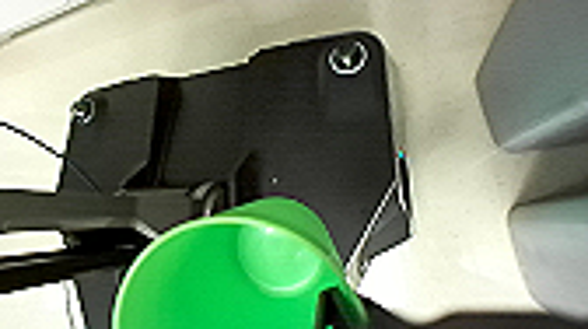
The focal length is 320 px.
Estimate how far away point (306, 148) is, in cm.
46.6
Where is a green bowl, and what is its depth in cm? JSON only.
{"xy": [236, 271], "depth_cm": 18.2}
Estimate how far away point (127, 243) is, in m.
0.368
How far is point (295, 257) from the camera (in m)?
0.163
